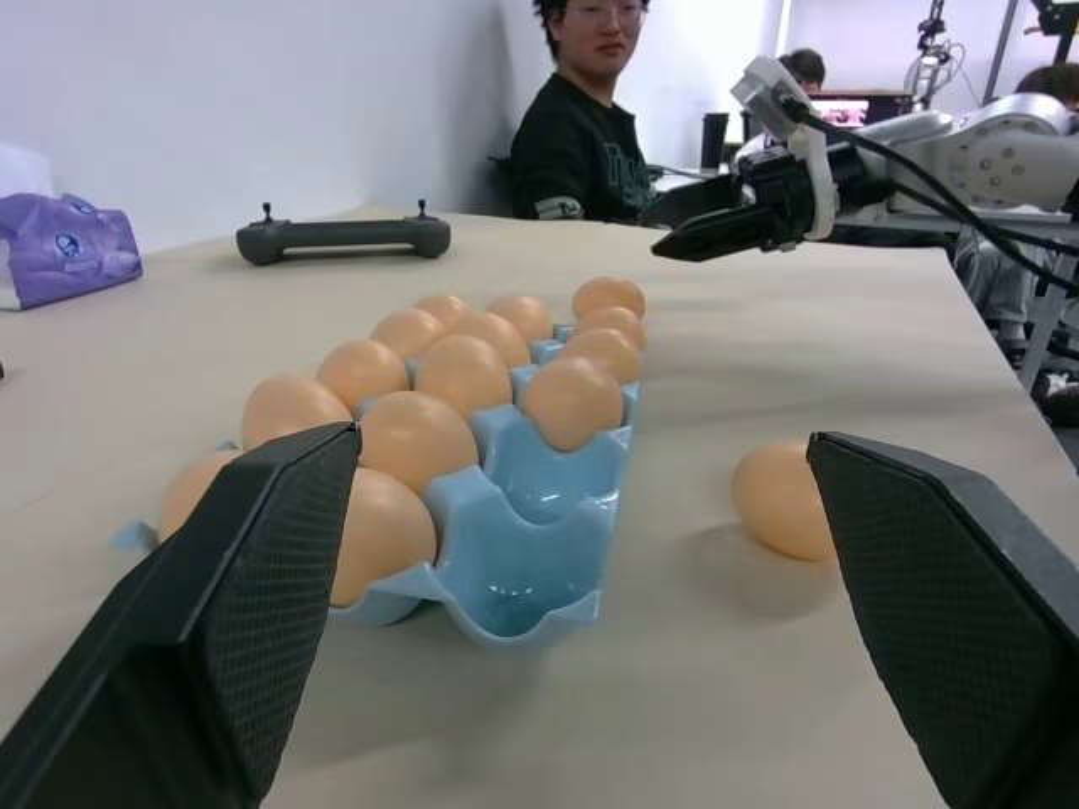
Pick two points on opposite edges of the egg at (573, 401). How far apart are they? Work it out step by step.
Physical span ~ 3.3 cm
Edges: (552, 363), (592, 435)
Span in pixels = sqrt((592 - 552)**2 + (435 - 363)**2) = 82 px
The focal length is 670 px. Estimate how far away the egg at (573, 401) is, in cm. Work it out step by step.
Distance from the camera = focal length * physical span / span in pixels = 670 * 3.3 / 82 = 27.0 cm
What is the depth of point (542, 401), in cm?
26.4
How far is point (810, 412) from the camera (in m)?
0.342
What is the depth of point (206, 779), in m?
0.062
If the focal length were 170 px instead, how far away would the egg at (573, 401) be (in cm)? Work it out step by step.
Distance from the camera = focal length * physical span / span in pixels = 170 * 3.3 / 82 = 6.8 cm
